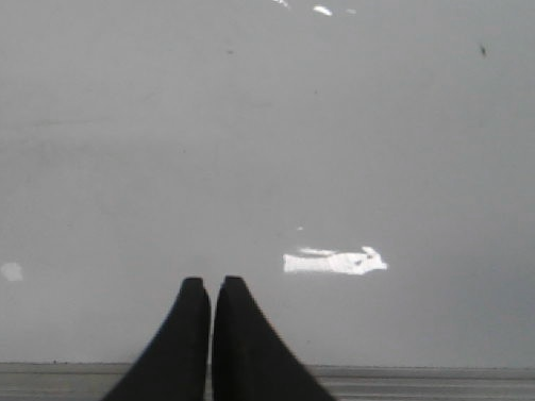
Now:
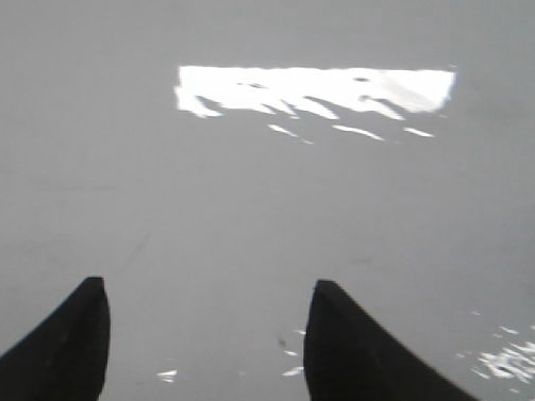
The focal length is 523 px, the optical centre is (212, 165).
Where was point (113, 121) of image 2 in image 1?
out of view
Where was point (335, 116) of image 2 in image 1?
out of view
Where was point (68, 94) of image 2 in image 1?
out of view
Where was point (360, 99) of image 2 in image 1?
out of view
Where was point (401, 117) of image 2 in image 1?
out of view
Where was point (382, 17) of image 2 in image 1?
out of view
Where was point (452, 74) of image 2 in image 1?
out of view
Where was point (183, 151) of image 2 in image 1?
out of view
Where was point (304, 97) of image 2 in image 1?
out of view
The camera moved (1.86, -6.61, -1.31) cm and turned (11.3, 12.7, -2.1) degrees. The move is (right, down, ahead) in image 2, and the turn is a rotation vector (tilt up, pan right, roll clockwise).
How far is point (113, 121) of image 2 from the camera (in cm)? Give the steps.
Same point in image 1: out of view, so can't triangulate
Depth by eye ≈ 20.6 cm
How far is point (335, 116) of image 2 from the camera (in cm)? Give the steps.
Same point in image 1: out of view, so can't triangulate
Depth by eye ≈ 21.6 cm
